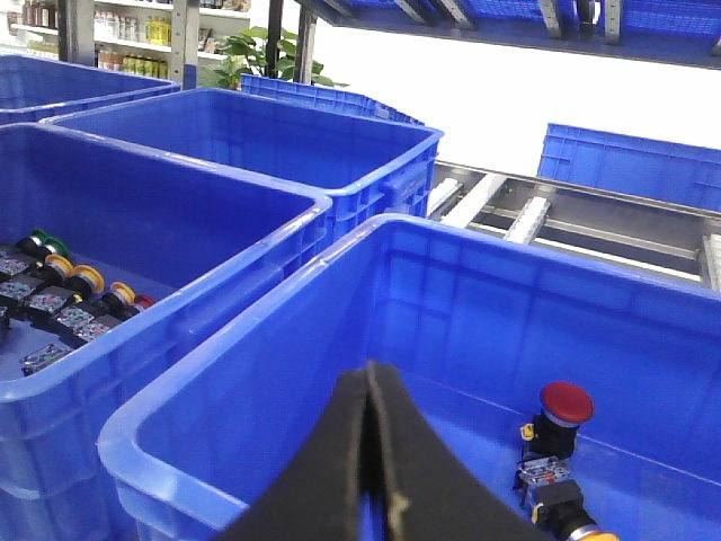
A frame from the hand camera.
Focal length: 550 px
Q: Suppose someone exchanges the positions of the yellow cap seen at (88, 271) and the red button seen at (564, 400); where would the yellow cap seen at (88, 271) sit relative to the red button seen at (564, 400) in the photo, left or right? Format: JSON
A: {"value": "right"}
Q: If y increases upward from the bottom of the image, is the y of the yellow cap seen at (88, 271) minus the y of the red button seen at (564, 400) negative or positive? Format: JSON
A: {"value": "positive"}
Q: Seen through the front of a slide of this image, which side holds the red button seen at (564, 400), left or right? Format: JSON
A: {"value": "right"}
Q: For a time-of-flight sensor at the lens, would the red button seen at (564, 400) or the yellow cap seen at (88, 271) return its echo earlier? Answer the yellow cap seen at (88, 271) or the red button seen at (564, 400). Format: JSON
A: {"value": "the red button"}
